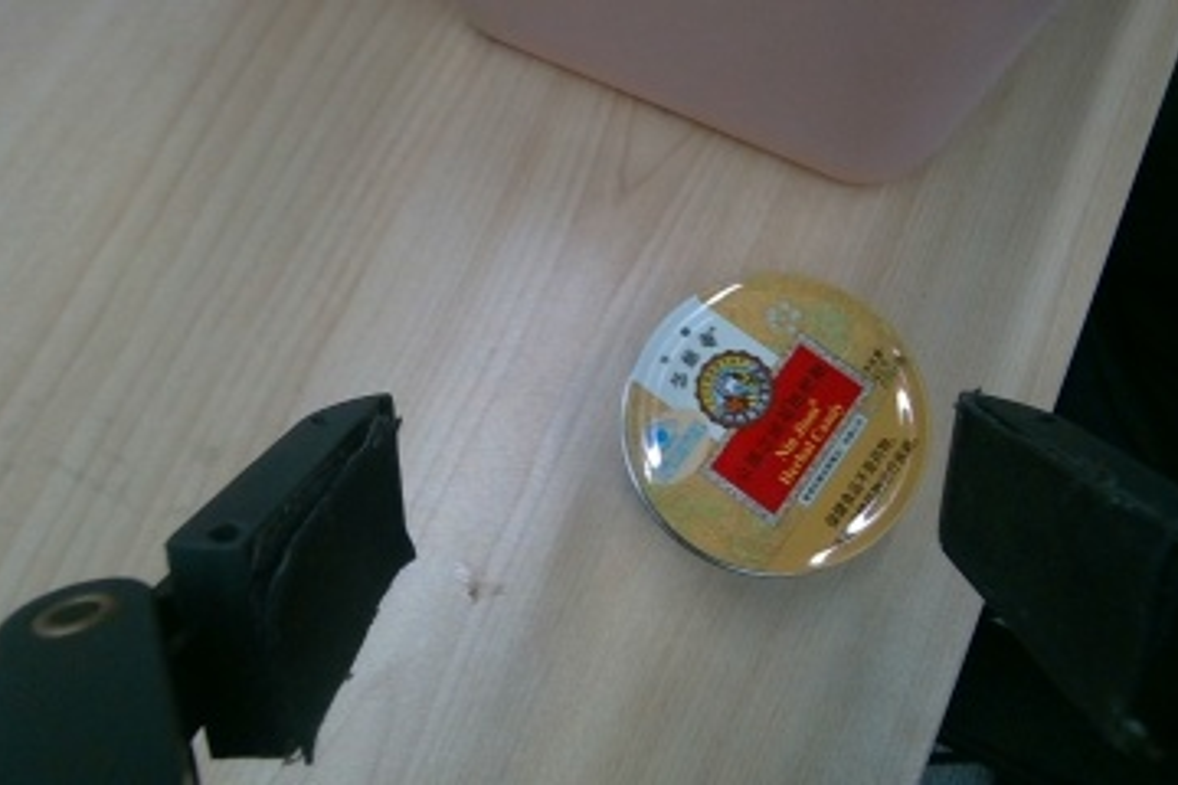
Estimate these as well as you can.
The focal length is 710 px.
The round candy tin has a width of 6.8 centimetres.
